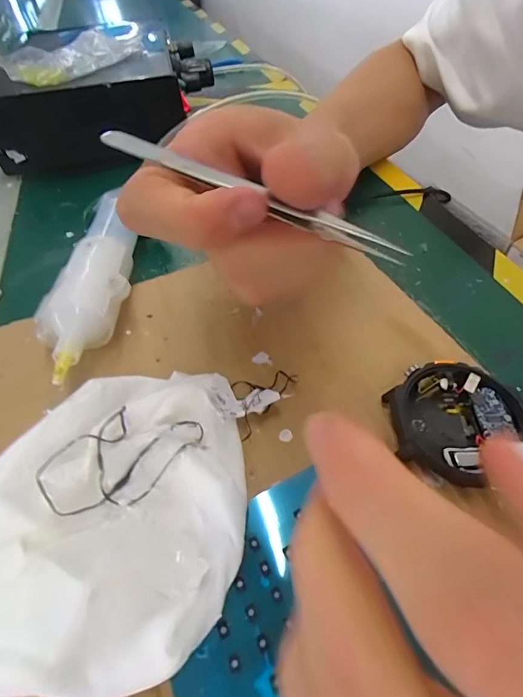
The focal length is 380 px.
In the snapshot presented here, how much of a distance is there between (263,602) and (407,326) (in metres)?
0.129

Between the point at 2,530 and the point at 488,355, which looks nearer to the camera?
the point at 2,530

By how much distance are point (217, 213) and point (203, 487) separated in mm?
89

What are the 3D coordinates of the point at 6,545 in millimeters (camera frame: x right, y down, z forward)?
(-74, 56, 122)

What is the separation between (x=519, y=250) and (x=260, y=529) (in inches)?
42.61

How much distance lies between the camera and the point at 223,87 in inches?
16.68

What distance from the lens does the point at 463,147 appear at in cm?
116.7

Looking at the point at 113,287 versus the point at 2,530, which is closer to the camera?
the point at 2,530

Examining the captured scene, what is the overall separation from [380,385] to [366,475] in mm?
104

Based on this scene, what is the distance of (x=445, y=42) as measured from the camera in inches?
10.60

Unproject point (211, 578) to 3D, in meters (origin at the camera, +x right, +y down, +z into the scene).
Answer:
(-0.014, 0.067, 0.122)

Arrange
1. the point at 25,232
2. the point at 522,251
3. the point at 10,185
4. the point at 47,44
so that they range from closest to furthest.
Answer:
the point at 25,232 < the point at 10,185 < the point at 47,44 < the point at 522,251

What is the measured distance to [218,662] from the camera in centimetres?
11.7

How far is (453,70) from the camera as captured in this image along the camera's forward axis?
27.5 centimetres

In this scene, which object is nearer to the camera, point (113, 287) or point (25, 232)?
point (113, 287)

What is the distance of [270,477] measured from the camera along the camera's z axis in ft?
0.478

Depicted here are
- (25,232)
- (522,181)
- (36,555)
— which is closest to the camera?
(36,555)

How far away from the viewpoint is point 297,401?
16.5 centimetres

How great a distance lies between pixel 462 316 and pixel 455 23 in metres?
0.244

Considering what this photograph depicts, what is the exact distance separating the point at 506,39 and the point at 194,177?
0.913 feet

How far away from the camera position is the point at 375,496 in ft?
0.225

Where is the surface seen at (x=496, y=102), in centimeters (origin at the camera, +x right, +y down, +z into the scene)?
(18.1, -19.0, 26.4)

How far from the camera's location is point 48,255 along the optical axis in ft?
0.824
